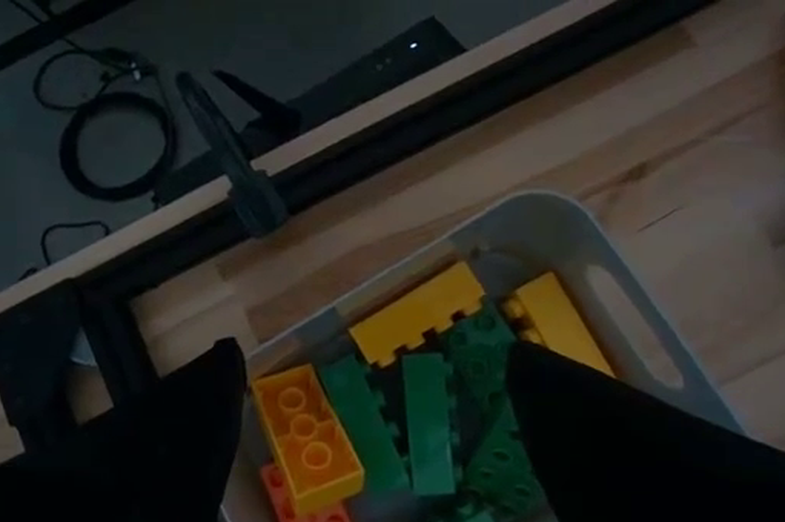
(1) Using only one horizontal arrow key, which one, left or right, walks a crosshair from the yellow brick near <543, 312> onto the orange-yellow brick near <314, 453>?
Solution: Left
(2) If the grey bin near <536, 235> were pushed sideways toward the image's nearest edge, would it go left or right?
Solution: Right
(3) The yellow brick near <543, 312> would end up on which side, right or left, if the picture were turned through 180°?
Solution: Left
(4) Would a gripper starting at the right edge of the image have more or less risk of hitting the grey bin near <536, 235> than one at the left edge?
Solution: More
